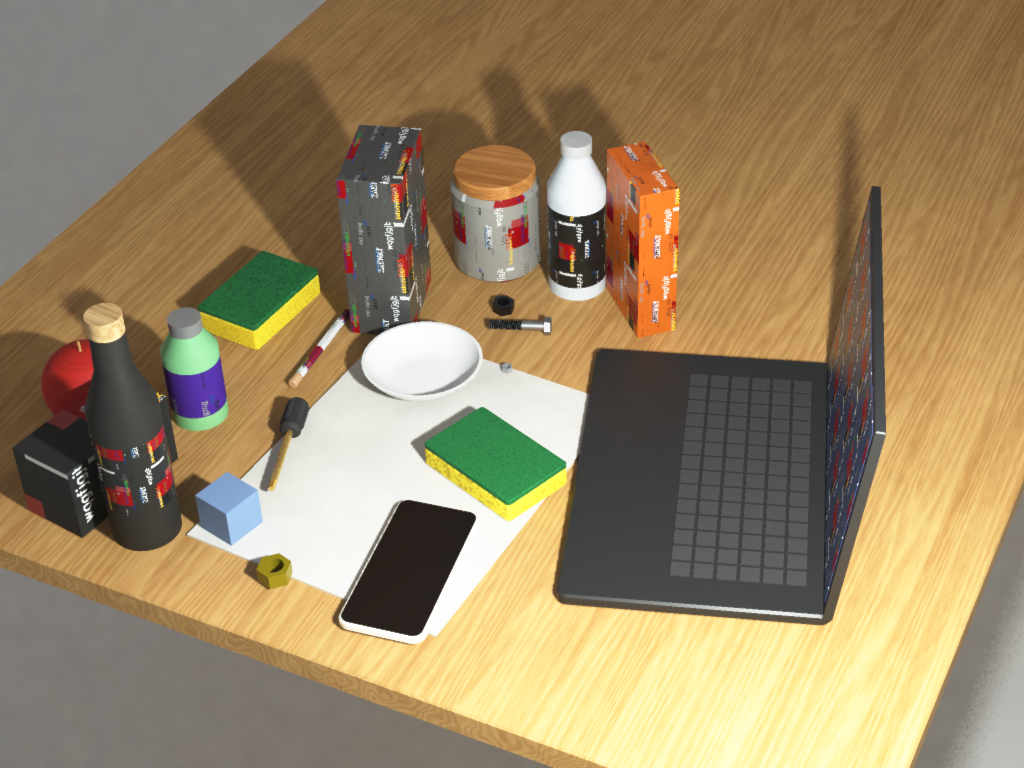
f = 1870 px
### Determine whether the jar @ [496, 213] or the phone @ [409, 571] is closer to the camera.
The phone.

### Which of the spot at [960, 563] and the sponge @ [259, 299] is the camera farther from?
The sponge @ [259, 299].

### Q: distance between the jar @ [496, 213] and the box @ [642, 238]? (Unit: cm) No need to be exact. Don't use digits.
Seventeen centimetres.

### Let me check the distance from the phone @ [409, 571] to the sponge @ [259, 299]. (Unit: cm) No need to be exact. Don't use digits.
Thirty-nine centimetres.

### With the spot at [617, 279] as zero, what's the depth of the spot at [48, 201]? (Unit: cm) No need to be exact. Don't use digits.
One hundred seventy-four centimetres.

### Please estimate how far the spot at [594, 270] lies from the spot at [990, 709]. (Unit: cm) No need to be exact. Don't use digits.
One hundred six centimetres.

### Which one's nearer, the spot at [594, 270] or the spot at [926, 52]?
The spot at [594, 270].

